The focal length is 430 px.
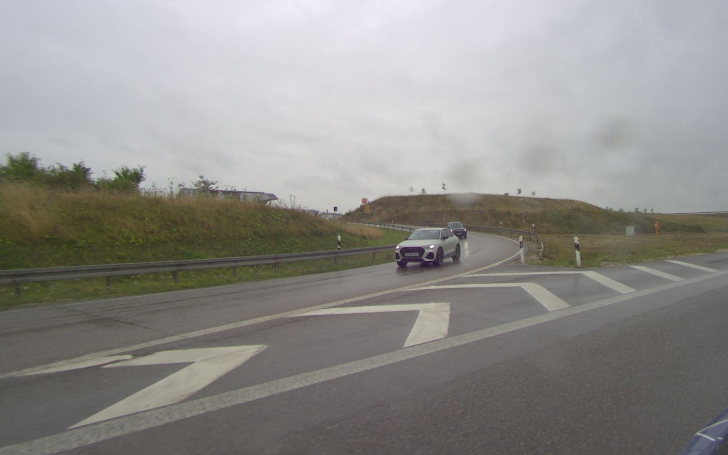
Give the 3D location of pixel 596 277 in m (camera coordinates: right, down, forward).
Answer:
(6.38, 1.31, 11.78)

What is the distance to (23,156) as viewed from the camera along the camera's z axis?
23.4 metres

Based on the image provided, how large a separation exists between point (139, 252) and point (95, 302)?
287 inches

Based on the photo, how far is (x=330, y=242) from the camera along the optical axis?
2649 centimetres

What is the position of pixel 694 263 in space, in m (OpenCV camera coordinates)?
(12.26, 1.30, 15.89)

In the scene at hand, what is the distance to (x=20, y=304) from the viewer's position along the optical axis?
9435mm

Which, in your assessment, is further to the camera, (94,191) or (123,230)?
(94,191)

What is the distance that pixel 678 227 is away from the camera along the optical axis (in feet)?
227

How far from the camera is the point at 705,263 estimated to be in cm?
1623

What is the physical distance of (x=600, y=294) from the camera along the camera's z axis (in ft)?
29.4

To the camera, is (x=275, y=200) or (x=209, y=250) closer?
(x=209, y=250)

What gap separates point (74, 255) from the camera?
14404 millimetres

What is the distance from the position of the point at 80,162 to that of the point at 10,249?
1243 cm

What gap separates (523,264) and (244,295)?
10.1 m

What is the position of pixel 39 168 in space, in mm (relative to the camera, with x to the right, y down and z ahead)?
(-18091, -3193, 23907)

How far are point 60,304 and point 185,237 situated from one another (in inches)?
371

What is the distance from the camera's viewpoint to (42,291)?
11.0m

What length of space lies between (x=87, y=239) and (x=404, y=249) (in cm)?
1173

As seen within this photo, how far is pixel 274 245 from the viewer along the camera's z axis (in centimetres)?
2196

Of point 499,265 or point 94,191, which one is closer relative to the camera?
point 499,265

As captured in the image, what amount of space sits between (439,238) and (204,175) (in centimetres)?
2689

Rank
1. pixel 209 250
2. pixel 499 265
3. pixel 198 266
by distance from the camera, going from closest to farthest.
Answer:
pixel 198 266 < pixel 499 265 < pixel 209 250

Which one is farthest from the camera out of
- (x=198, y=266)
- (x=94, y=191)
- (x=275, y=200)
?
(x=275, y=200)
